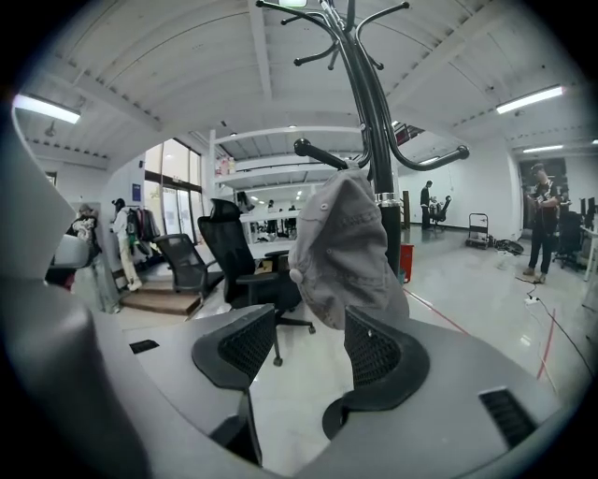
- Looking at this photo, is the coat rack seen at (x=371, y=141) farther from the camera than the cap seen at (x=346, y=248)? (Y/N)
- Y
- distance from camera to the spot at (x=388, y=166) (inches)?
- 6.9 in
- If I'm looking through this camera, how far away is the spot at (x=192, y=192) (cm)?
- 453.9 cm
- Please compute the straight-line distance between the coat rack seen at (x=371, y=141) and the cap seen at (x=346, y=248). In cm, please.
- 16.3 cm
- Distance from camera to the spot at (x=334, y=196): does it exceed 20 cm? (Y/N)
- N
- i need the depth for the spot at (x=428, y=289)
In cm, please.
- 131.1 cm
